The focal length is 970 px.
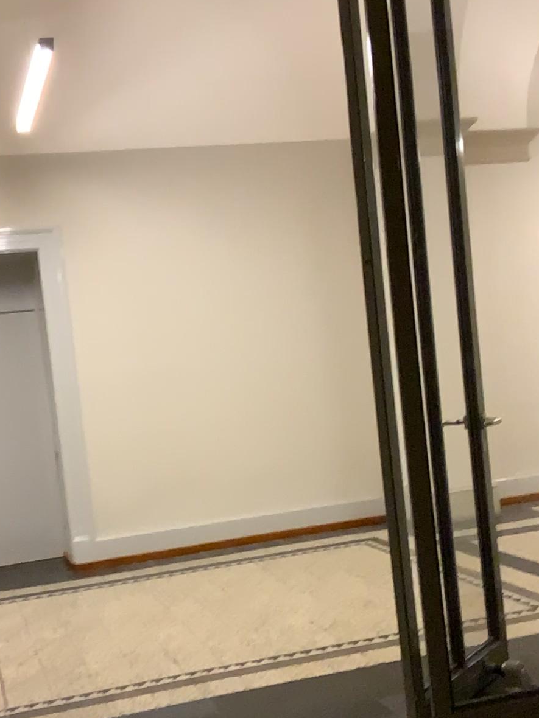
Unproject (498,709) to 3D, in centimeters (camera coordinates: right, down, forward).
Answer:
(79, 122, 336)

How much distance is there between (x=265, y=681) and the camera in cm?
411

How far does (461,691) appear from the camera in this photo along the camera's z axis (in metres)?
3.43

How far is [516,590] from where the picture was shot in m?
4.68

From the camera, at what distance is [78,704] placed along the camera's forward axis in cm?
401

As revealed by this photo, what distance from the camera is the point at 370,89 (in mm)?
3282

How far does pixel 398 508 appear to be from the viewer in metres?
3.38

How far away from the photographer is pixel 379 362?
11.1ft

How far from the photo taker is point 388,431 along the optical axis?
11.1ft

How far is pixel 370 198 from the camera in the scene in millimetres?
3385
